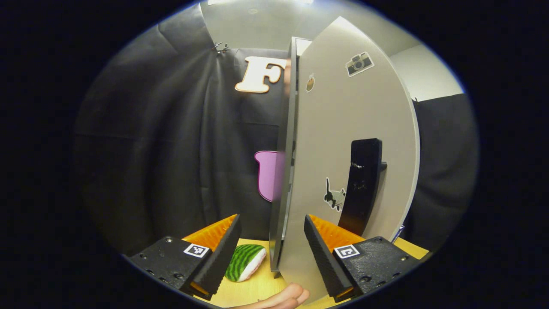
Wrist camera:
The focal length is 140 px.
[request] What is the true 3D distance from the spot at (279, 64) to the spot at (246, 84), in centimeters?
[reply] Roughly 24.2 cm
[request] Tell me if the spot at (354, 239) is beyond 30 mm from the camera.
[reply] Yep
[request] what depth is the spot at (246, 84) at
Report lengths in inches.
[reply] Roughly 24.1 in
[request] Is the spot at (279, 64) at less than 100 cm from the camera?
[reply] Yep
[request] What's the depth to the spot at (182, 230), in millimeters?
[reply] Roughly 387 mm
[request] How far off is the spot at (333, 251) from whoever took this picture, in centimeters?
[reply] Roughly 6.3 cm
